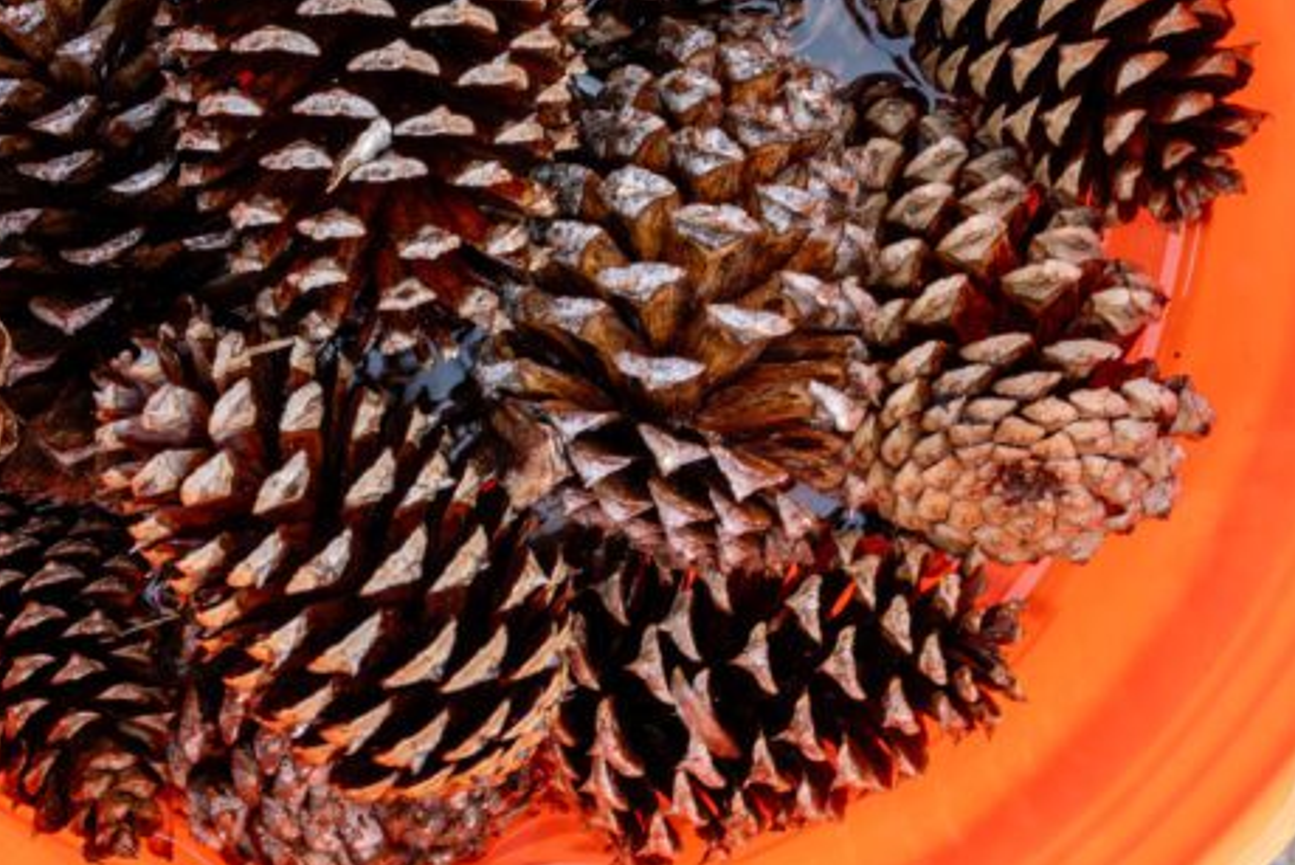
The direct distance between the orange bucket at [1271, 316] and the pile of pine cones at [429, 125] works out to 16.0 cm.
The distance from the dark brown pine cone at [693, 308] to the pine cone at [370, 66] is 6.8 cm.
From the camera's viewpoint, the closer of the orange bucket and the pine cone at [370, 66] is the pine cone.
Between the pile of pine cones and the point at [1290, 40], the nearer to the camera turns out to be the pile of pine cones.
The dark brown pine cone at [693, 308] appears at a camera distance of 53.0 cm.
